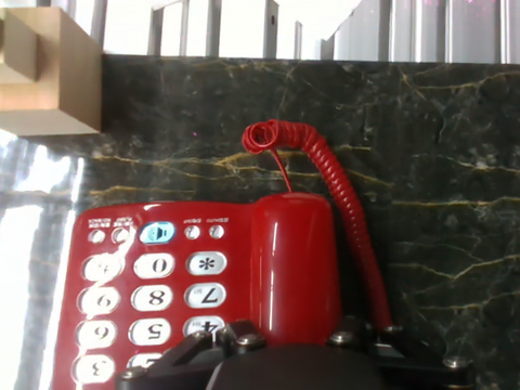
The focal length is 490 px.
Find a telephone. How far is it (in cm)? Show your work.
Position in the image: (184, 267)
Endpoints: (65, 286), (363, 217)
Span in pixels = sqrt((363 - 65)^2 + (286 - 217)^2) = 306 px
Actual span ≈ 18.0 cm
Depth = focal length * actual span / span in pixels = 490 * 18.0 / 306 = 28.8 cm
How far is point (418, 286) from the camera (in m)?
0.32
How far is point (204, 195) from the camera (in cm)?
32.1
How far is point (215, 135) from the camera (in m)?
0.33
